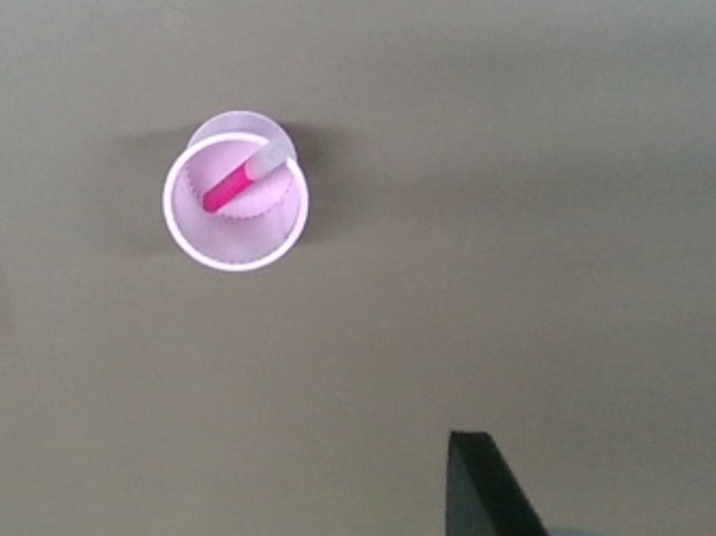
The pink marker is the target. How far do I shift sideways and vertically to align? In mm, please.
20 mm to the right and 41 mm up, then it's aligned.
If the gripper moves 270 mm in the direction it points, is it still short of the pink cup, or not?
yes
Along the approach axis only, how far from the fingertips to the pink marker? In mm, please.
Looks like 349 mm.
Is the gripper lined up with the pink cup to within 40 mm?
yes
